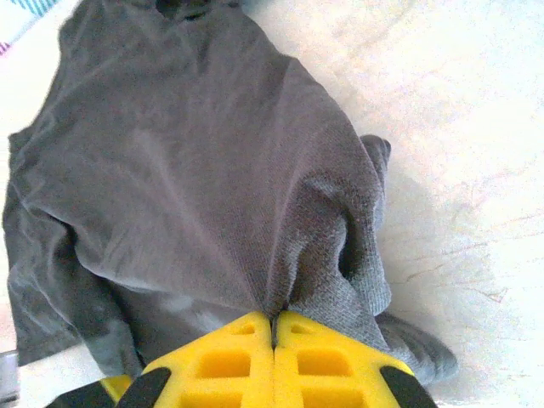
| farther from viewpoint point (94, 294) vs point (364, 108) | point (94, 294) |
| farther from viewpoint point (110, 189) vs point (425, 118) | point (110, 189) |
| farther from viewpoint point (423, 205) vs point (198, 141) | point (198, 141) |
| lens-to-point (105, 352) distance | 354 mm |
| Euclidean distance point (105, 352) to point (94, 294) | 65 mm |
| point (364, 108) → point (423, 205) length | 88 mm |
